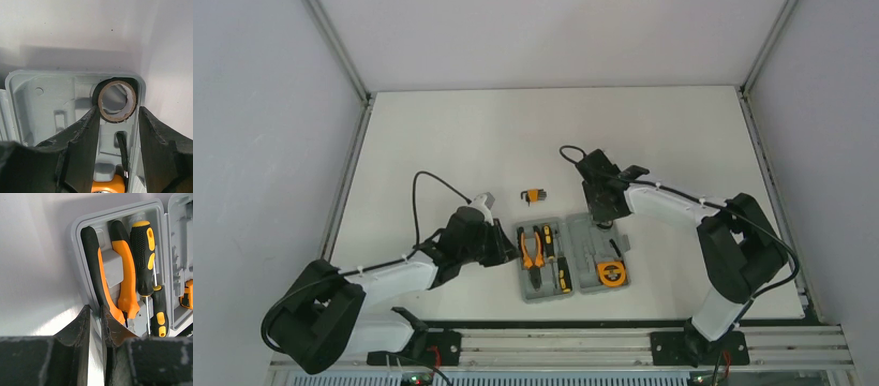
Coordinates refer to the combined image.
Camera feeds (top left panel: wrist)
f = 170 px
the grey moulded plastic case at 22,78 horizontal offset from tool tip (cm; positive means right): -8.6
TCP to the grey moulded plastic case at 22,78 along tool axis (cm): 2.4
